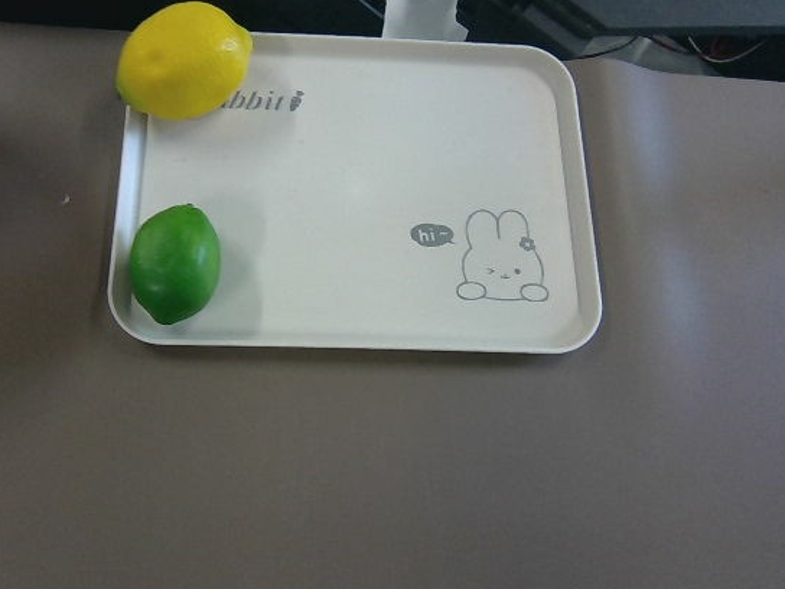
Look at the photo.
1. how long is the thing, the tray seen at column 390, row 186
30.8cm
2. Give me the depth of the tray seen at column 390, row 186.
45.1cm
